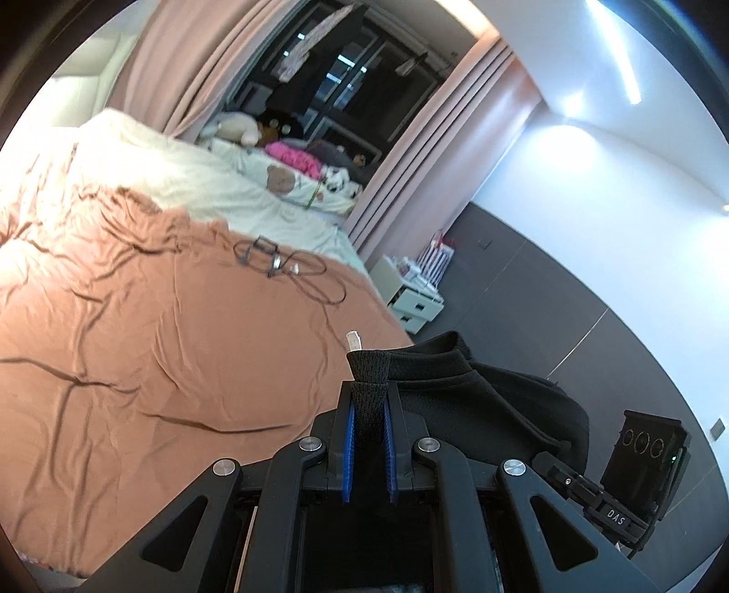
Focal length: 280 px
please estimate depth for the point at (404, 84)
around 1.97 metres
What's the z-distance of the point at (410, 137) from the camera?
around 1.45 metres
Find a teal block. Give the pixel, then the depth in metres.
not in view
Give the pixel coordinates of a brown bedspread.
(137, 347)
